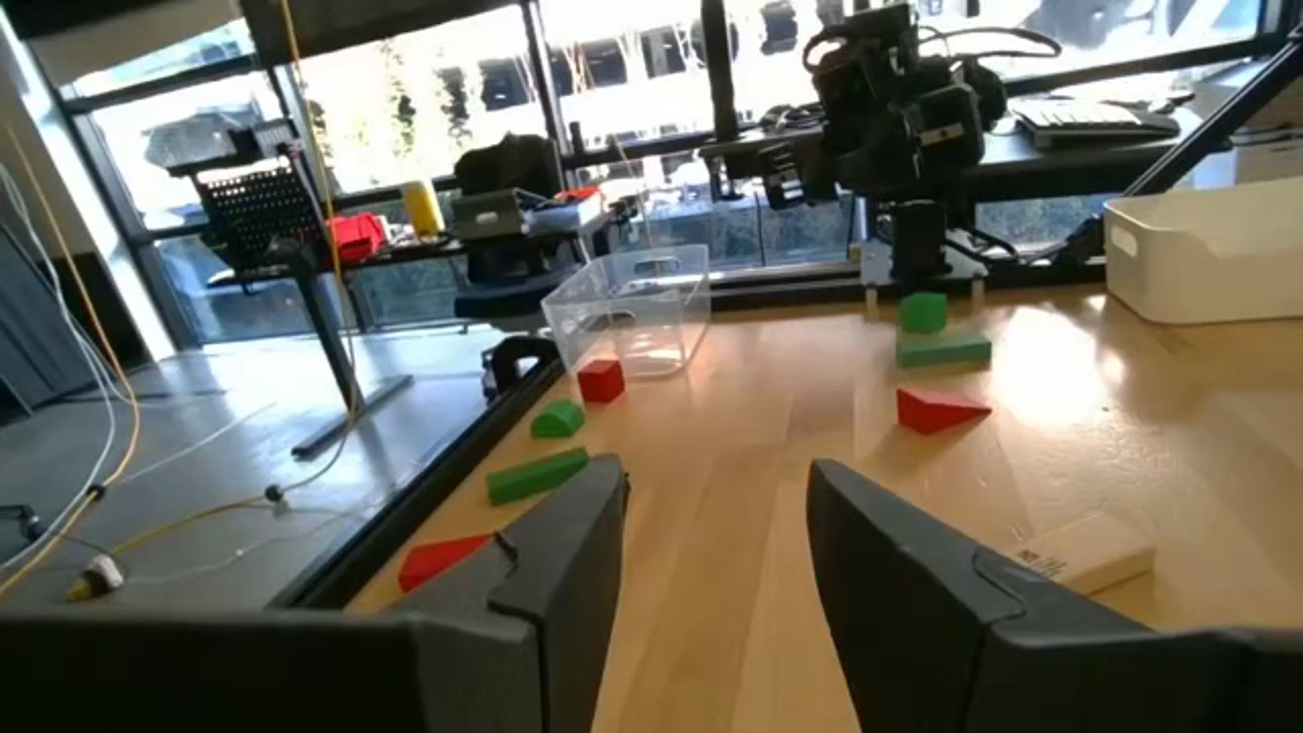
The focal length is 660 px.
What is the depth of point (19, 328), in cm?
385.8
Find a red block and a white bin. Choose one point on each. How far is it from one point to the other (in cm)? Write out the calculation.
Red block: pixel (929, 410), depth ≈ 46.2 cm
White bin: pixel (1202, 245), depth ≈ 51.3 cm
Difference across the image ≈ 26.9 cm
Depth difference = 51.3 − 46.2 = 5.1 cm
Straight-line distance = √(difference across the image² + depth difference²) = √(26.9² + 5.1²) = 27.4 cm
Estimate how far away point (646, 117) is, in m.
2.900
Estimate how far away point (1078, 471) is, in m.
0.388
